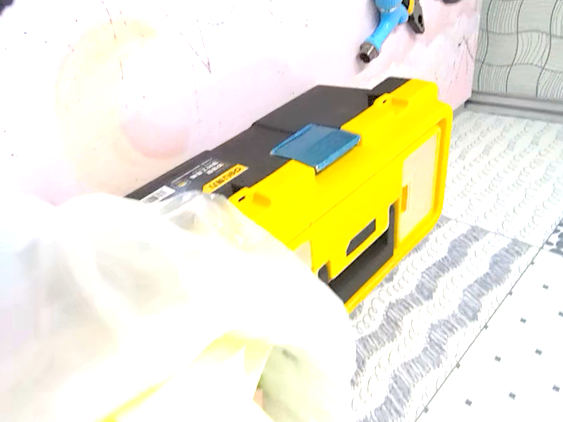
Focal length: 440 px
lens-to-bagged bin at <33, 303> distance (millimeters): 159
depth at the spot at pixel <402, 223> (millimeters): 497
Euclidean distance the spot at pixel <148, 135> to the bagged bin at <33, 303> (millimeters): 293
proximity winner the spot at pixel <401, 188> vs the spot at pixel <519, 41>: spot at pixel <401, 188>
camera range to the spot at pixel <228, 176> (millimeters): 424
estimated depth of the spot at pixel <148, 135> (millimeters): 431
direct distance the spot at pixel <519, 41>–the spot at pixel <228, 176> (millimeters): 780
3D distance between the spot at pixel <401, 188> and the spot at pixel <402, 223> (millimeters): 43
